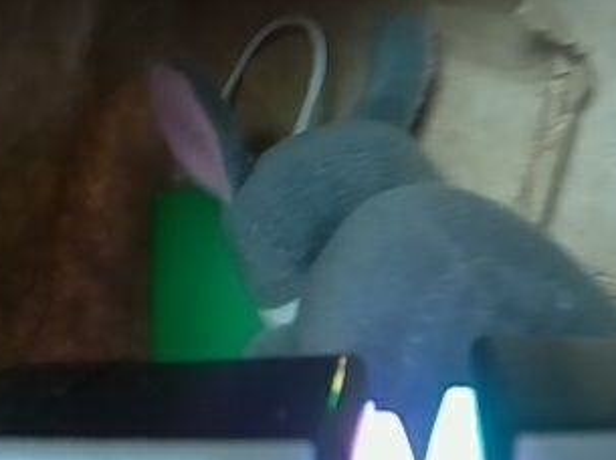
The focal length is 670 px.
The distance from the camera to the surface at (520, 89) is 5 inches.
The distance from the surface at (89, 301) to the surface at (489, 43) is 4 inches.
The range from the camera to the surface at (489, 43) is 5 inches.
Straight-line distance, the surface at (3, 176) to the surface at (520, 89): 4 inches.
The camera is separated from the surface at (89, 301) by 6 inches.
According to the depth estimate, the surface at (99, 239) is 6 inches from the camera.
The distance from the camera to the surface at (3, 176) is 5 inches.
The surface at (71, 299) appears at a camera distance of 6 inches.
